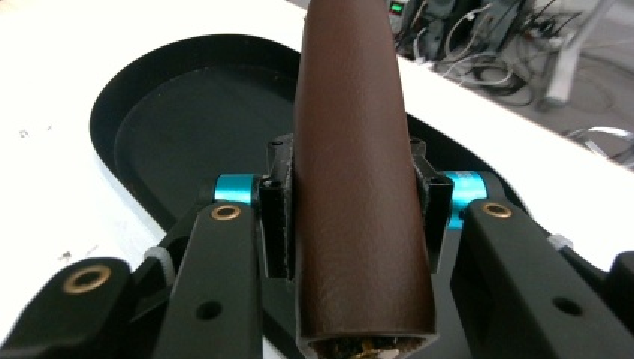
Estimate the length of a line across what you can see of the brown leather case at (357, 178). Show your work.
Real size ≈ 3.4 cm
Endpoints: (294, 180), (418, 177)
Size in pixels = √((418 − 294)² + (180 − 177)²) = 124 px
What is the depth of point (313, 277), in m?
0.074
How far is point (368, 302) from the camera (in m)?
0.069
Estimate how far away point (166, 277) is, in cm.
7.1
